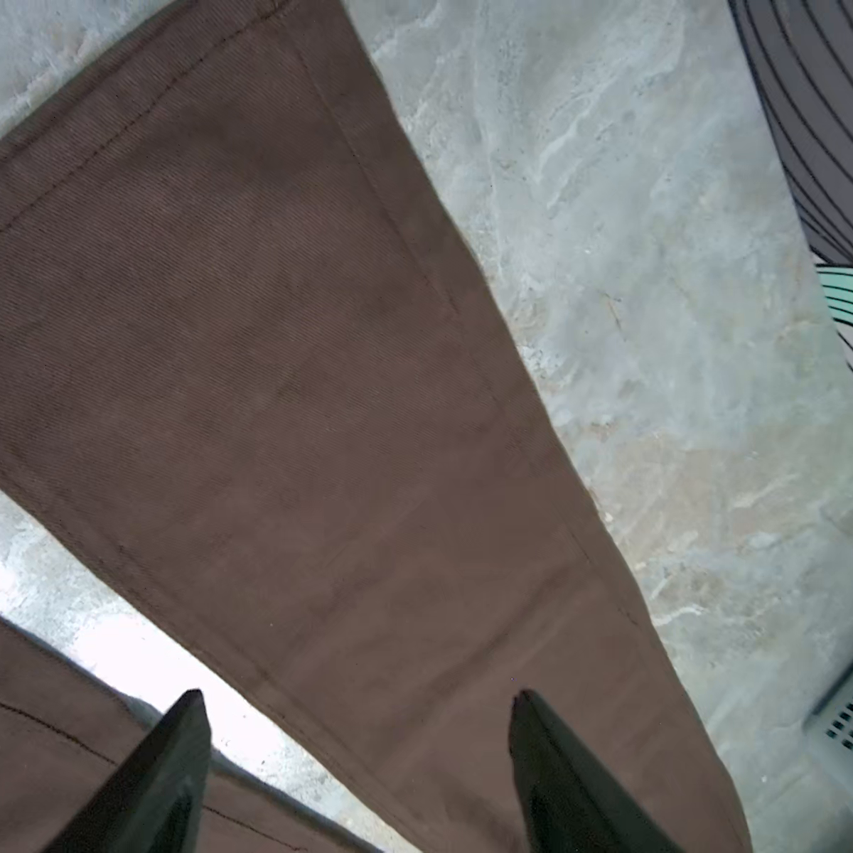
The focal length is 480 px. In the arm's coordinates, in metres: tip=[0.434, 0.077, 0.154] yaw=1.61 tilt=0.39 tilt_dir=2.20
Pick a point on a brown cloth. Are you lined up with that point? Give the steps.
Brown cloth: at (181, 315)
Where the gripper would land: (255, 477)
Offset right in the picture ≈ -0.026 m
Offset up in the picture ≈ 0.070 m
Picture right, in the arm's axes = (cos(yaw), sin(yaw)) = (cos(1.61), sin(1.61)) = (-0.039, 0.999)
Picture up, in the arm's axes = (-sin(yaw), cos(yaw)) = (-0.999, -0.039)
Move = offset right × picture right + offset up × picture up = -0.026 × (-0.039, 0.999) + 0.070 × (-0.999, -0.039) = (-0.069, -0.029) m
Goal = tip + move = (0.434, 0.077) + (-0.069, -0.029) = (0.365, 0.048) m
Distance to move = √((-0.069)² + (-0.029)²) = 0.075 m
Lined up (within 0.02 m)? 0.075 ≥ 0.02, so no
